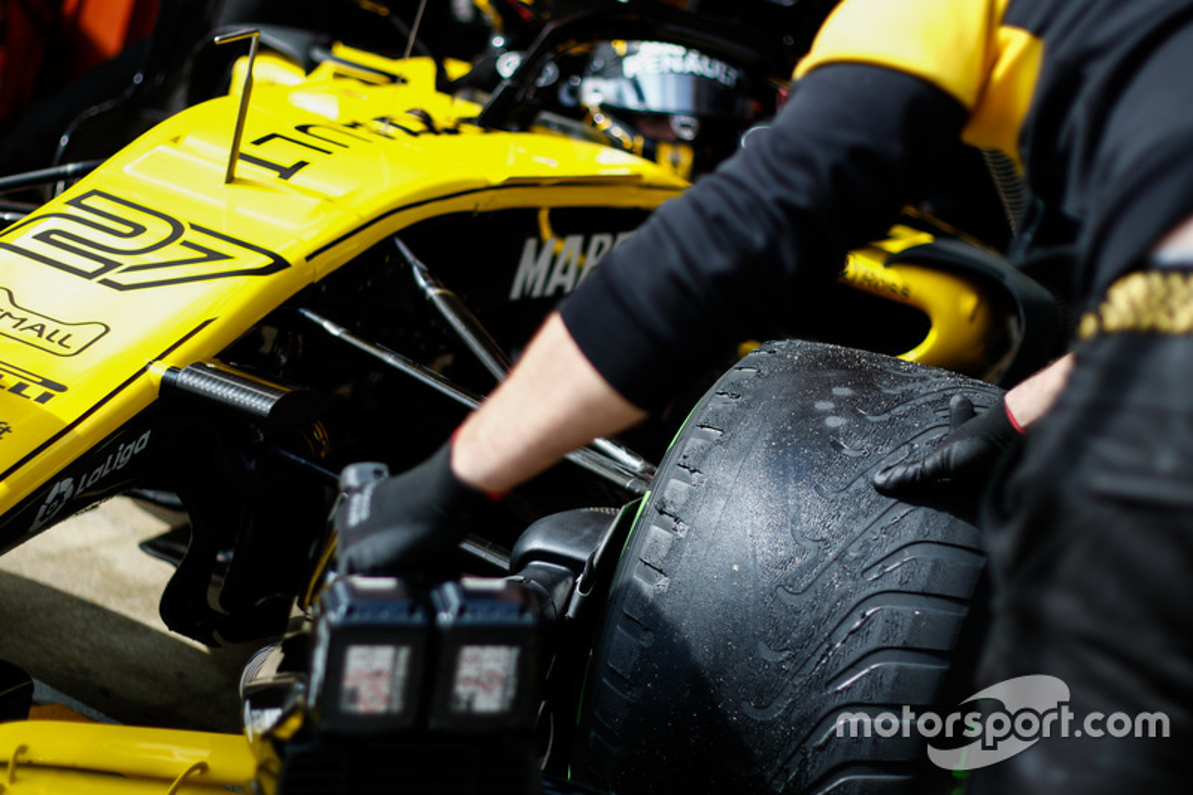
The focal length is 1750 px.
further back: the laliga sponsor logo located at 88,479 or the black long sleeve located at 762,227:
the laliga sponsor logo
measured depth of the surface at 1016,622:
1.30 metres
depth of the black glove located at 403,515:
1.47 metres
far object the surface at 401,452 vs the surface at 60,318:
the surface at 401,452
